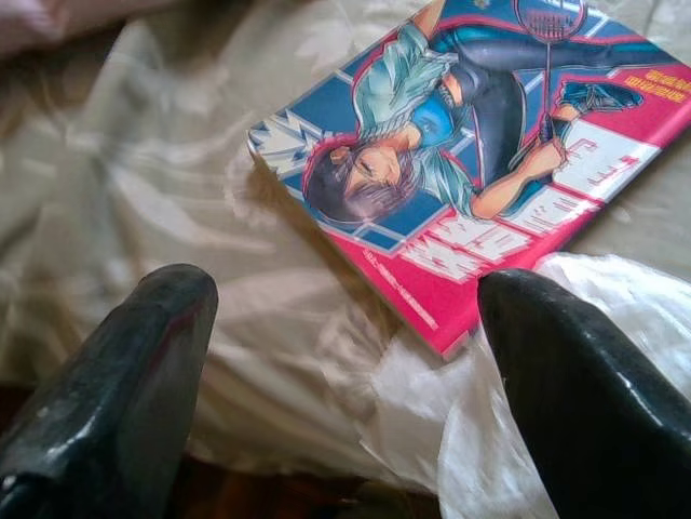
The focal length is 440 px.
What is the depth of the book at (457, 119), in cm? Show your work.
Physical span ≈ 15.2 cm
Endpoints: (381, 40), (571, 236)
Span in pixels = √((571 − 381)² + (236 − 40)²) = 273 px
Depth = focal length × physical span ÷ span in pixels = 440 × 15.2 ÷ 273 = 24.5 cm
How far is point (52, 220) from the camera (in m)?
0.253
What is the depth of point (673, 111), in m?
0.218
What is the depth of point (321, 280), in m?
0.228
